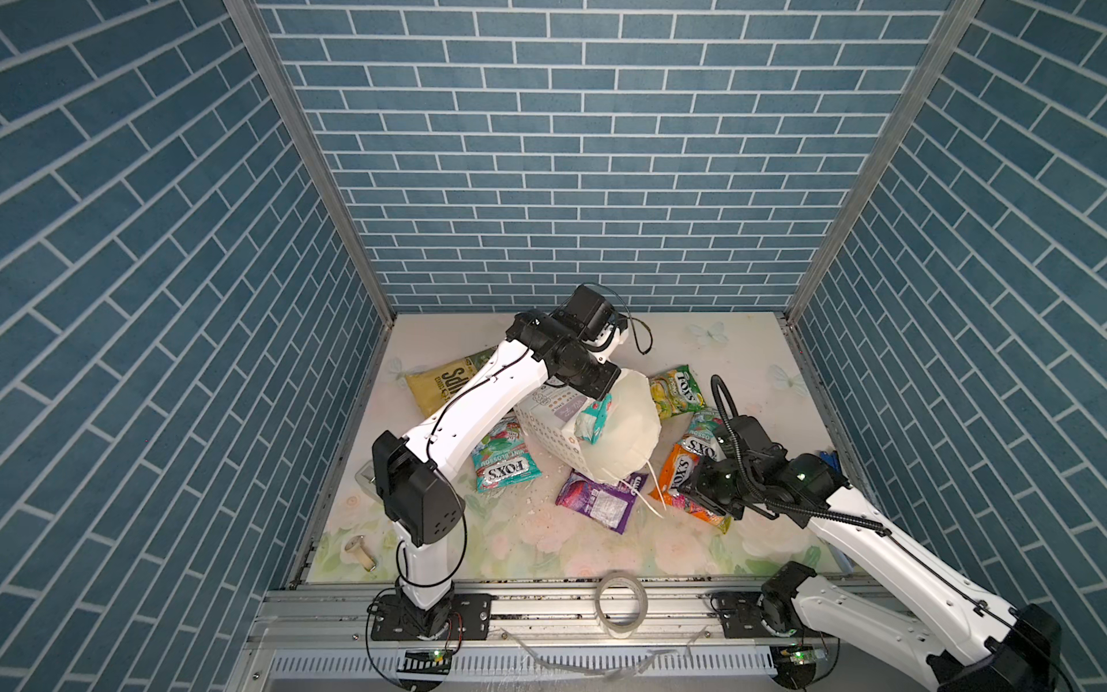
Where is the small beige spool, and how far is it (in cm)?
(356, 545), 81.2 cm
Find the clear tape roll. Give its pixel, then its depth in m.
(620, 628), 0.705 m
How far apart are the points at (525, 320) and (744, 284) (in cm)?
85.8
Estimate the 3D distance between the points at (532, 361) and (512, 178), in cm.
59.8
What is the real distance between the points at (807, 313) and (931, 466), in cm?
53.4
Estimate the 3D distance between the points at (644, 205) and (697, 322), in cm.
39.1
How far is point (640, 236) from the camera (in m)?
1.065
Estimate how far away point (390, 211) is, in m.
1.020
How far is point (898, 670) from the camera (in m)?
0.518
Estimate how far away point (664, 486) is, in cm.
89.9
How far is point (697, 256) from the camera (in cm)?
111.8
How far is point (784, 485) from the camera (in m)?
0.536
